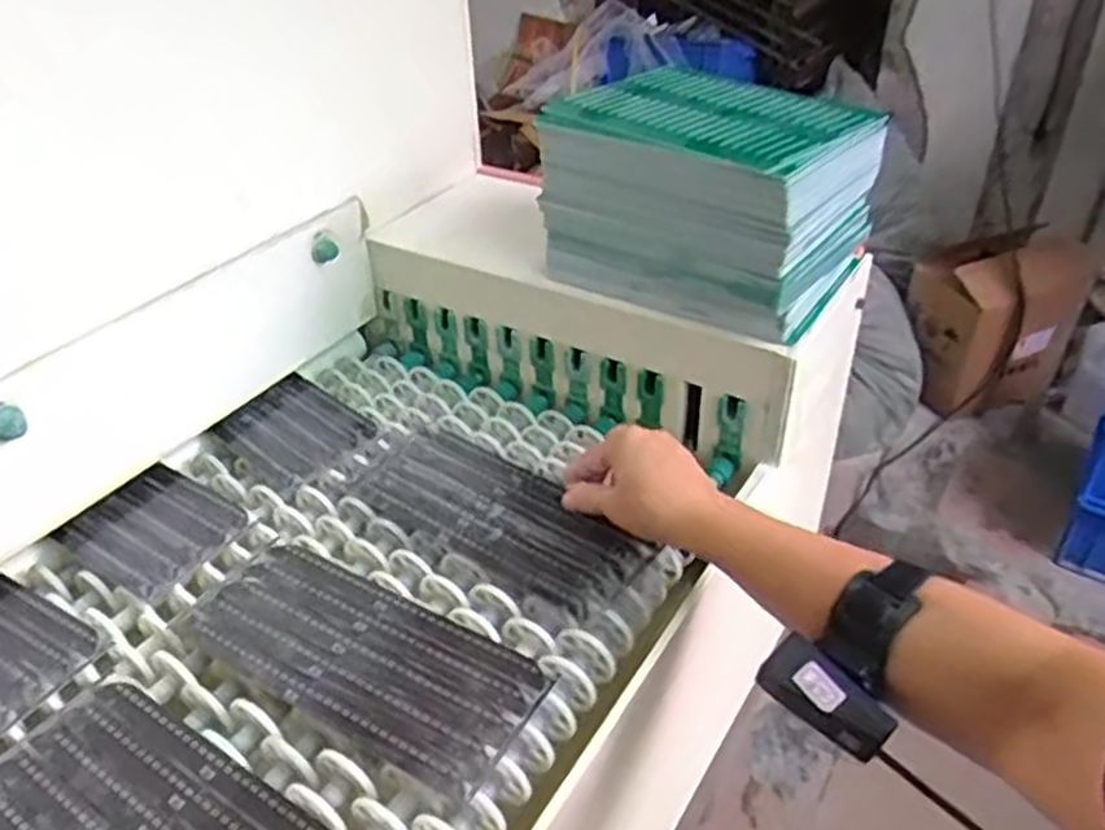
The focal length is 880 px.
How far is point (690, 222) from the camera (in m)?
0.630
